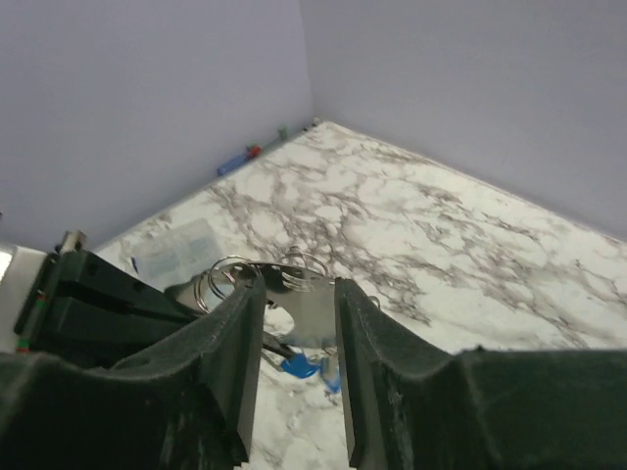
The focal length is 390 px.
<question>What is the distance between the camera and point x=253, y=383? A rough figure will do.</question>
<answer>0.12 m</answer>
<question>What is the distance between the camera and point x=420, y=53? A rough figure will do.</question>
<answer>0.70 m</answer>
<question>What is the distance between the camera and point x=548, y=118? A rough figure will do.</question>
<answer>0.60 m</answer>
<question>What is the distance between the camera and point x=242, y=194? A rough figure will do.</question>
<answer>0.80 m</answer>
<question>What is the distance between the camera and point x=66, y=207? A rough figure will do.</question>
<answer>0.71 m</answer>
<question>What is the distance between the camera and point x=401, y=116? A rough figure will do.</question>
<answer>0.82 m</answer>
